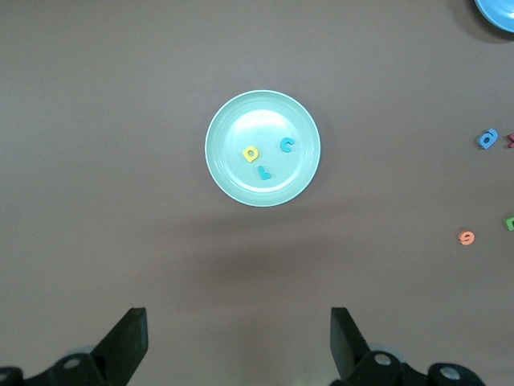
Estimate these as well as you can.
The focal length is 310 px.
end effector to the plate at <263, 146> axial: 399 mm.
lateral move to align with the plate at <263, 146>: Right 16 mm.
